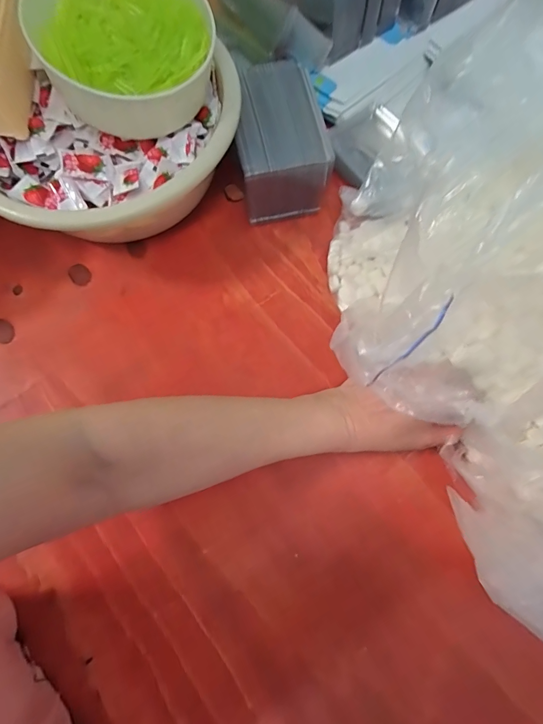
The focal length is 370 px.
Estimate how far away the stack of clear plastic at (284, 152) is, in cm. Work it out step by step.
Endpoints: (269, 62), (296, 215)
Real size ≈ 17.4 cm
Size in pixels = √((296 − 269)² + (215 − 62)²) = 155 px
Depth = focal length × real size / size in pixels = 370 × 17.4 / 155 = 41.5 cm
